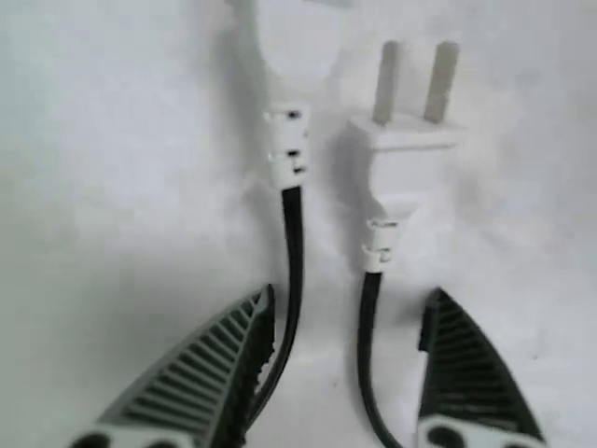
(1) Quick sanity check: the white collar at (284, 150) more than 0.07 metres out from the camera?
Solution: Yes.
(2) Judging from the image, how far is the surface at (307, 378) from the white collar at (284, 150)?
Solution: 0.070 metres.
(3) distance from camera to the white two-prong plug at (406, 126)?
Solution: 0.090 metres.
(4) Find which of the surface at (159, 356) and the surface at (140, 95) lies farther from the camera.
Solution: The surface at (159, 356).
(5) Give the depth of the surface at (307, 378) relative to the camera.
Solution: 0.125 metres.
(6) Give the depth of the surface at (318, 227) relative to the camera.
Solution: 0.106 metres.
(7) Any idea how far the surface at (294, 259) is from the white two-prong plug at (406, 126)?
Solution: 0.040 metres.
